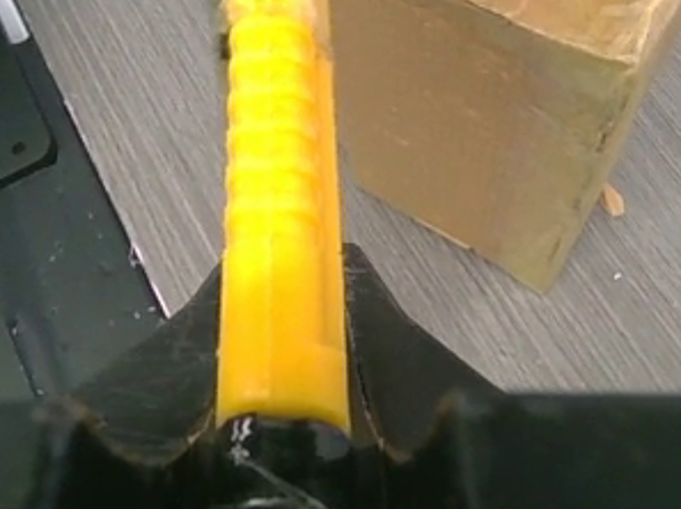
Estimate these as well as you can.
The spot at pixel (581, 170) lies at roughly 26.4cm from the camera.
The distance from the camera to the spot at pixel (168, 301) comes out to 38.5cm.
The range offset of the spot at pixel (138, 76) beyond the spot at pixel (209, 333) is 31.9cm.
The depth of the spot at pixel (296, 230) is 7.3cm.
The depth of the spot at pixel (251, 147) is 7.6cm.
